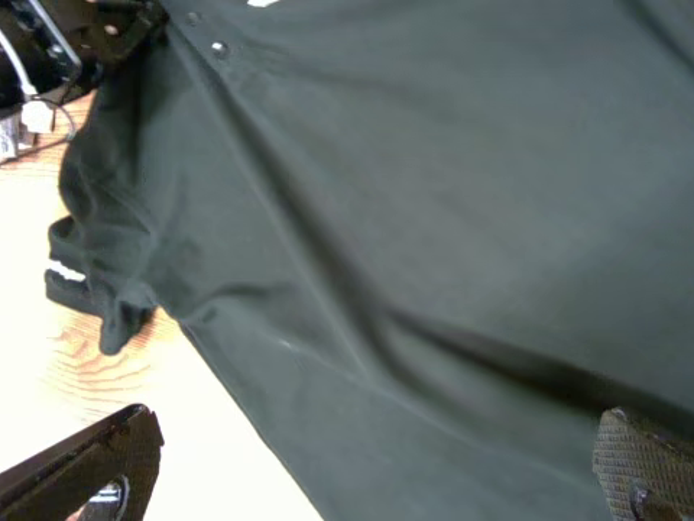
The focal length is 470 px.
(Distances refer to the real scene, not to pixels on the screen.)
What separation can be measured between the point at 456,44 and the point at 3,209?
51.9 centimetres

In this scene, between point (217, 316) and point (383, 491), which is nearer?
point (383, 491)

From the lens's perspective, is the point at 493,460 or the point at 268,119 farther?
the point at 268,119

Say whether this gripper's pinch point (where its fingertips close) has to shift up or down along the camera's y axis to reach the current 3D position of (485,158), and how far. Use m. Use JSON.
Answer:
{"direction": "up", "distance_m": 0.090}

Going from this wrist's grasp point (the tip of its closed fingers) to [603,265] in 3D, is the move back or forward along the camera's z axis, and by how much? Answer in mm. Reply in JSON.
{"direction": "forward", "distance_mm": 126}

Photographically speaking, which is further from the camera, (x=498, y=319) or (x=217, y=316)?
(x=217, y=316)

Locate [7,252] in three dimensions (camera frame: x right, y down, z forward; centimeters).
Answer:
(-36.8, -0.9, 53.2)

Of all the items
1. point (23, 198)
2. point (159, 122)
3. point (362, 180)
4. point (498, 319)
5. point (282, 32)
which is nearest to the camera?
point (498, 319)

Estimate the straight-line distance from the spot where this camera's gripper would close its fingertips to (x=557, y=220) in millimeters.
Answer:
178

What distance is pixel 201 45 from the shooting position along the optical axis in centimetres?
35.9

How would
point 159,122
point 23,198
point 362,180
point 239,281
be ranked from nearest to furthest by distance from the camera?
point 362,180, point 239,281, point 159,122, point 23,198

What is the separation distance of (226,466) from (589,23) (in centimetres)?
37.7

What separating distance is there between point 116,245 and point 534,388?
360 mm

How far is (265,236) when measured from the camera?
334mm

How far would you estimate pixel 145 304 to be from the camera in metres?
0.406

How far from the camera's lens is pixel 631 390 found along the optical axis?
217 millimetres

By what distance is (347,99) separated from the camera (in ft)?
0.961

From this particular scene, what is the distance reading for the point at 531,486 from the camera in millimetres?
245

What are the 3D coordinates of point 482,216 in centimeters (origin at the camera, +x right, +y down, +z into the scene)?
(7.4, -2.4, 25.2)

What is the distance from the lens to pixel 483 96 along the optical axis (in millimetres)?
248

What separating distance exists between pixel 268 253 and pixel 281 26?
0.154 m

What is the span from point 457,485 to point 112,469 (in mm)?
233

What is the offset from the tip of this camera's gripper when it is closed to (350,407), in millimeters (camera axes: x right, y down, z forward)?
(-3, 61, 210)

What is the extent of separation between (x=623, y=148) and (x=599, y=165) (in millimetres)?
13

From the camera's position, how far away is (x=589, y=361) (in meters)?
0.227

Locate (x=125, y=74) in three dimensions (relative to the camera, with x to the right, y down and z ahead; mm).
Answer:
(-187, -157, 406)

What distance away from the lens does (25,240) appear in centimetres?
51.2
